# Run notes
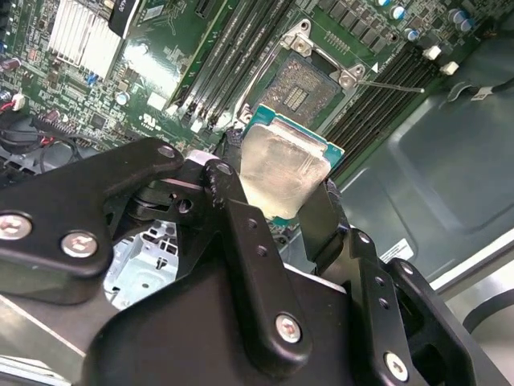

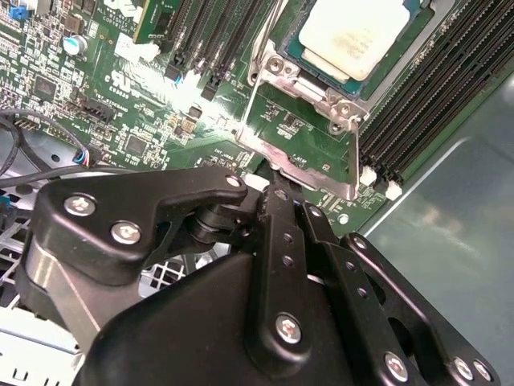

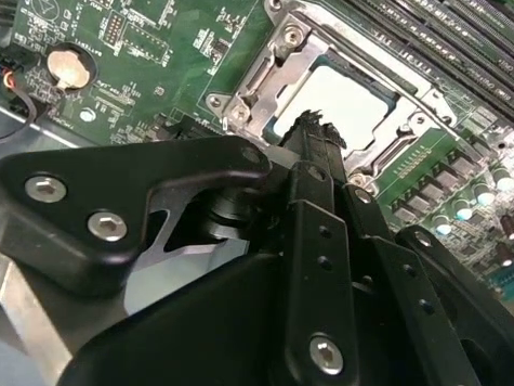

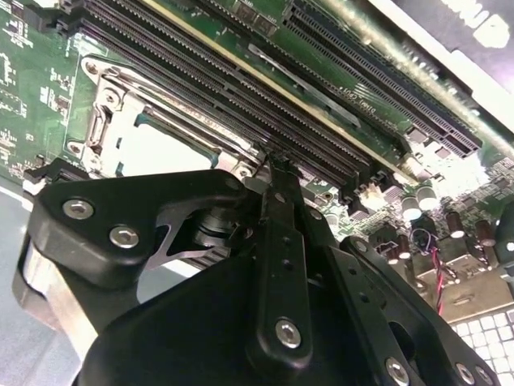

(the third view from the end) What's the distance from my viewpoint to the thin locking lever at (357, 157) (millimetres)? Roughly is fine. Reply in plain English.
The thin locking lever at (357, 157) sits 190 millimeters from the camera.

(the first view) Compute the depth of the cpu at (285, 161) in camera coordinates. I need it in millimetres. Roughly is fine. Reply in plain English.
The distance from the camera to the cpu at (285, 161) is 142 millimeters.

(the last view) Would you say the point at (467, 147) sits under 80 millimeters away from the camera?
No

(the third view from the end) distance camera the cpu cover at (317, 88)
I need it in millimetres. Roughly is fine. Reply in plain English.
The cpu cover at (317, 88) is at a depth of 175 millimeters.

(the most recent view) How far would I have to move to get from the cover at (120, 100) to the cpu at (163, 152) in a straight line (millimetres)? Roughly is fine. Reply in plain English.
In the real scene, the cover at (120, 100) and the cpu at (163, 152) are separated by 30 millimeters, point to point.

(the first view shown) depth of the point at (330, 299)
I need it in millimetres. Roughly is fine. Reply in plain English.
From where the picture was taken, the point at (330, 299) is about 86 millimeters away.

